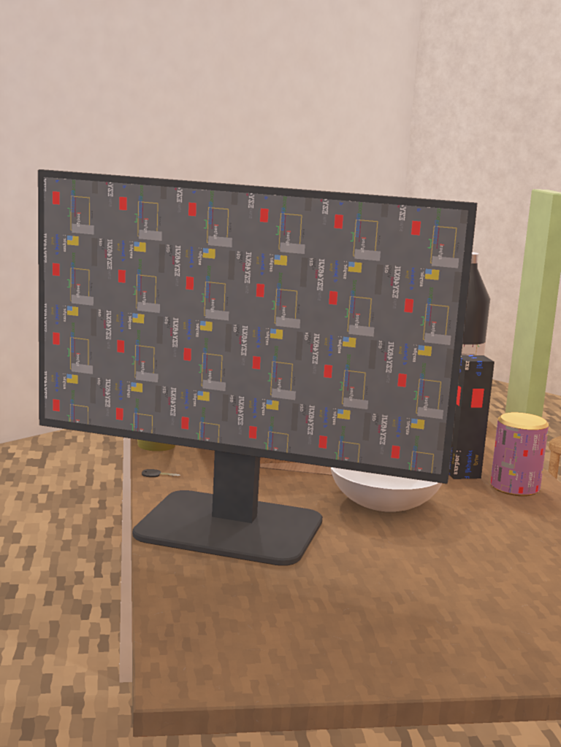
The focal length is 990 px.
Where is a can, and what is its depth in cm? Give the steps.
Location: (518, 454)
Edge pixels: (514, 495), (524, 413)
Size in the image = √((524 - 514)² + (495 - 413)²) = 83 px
Actual size ≈ 12.5 cm
Depth = focal length × actual size / size in the image = 990 × 12.5 / 83 = 149.1 cm
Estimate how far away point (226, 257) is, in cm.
120.8
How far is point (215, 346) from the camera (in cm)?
123.8
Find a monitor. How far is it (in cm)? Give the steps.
Location: (252, 337)
Edge pixels: (39, 358), (457, 390)
Size in the image = √((457 - 39)² + (390 - 358)²) = 419 px
Actual size ≈ 54.5 cm
Depth = focal length × actual size / size in the image = 990 × 54.5 / 419 = 128.8 cm
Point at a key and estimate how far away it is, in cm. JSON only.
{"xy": [156, 473], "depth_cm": 146.8}
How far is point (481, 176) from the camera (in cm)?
534.8
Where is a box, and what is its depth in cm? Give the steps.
Location: (471, 416)
Edge pixels: (465, 478), (478, 355)
Size in the image = √((478 - 465)² + (478 - 355)²) = 124 px
Actual size ≈ 19.2 cm
Depth = focal length × actual size / size in the image = 990 × 19.2 / 124 = 153.3 cm
